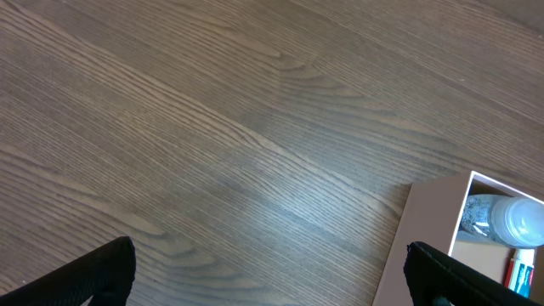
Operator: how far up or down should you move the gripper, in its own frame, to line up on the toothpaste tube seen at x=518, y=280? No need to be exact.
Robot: 21 cm down
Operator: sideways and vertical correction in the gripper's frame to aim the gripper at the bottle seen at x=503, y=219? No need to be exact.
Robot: 20 cm to the right; 9 cm down
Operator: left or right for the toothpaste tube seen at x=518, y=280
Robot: right
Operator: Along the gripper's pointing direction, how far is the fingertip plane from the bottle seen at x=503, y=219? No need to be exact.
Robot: 12 cm
